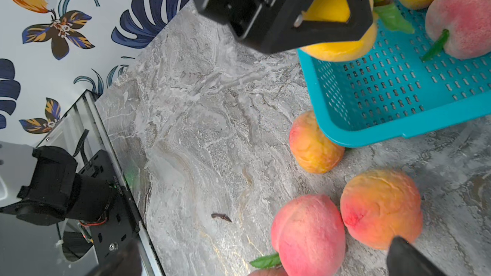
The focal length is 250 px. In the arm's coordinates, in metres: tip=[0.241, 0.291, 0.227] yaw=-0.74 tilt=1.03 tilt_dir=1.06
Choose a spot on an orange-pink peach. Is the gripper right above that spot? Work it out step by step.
Orange-pink peach: at (381, 205)
Spot straight below the gripper: (330, 260)
Offset right in the picture ≈ 0.050 m
Offset up in the picture ≈ 0.039 m
Picture right, in the arm's axes = (cos(yaw), sin(yaw)) = (cos(-0.74), sin(-0.74)) = (0.738, -0.674)
Picture up, in the arm's axes = (-sin(yaw), cos(yaw)) = (0.674, 0.738)
Move = offset right × picture right + offset up × picture up = 0.050 × (0.738, -0.674) + 0.039 × (0.674, 0.738) = (0.063, -0.005) m
New position = tip + move = (0.241, 0.291) + (0.063, -0.005) = (0.304, 0.286) m
Distance to move = √(0.063² + (-0.005)²) = 0.063 m
Lined up (within 0.02 m)? 0.063 ≥ 0.02, so no
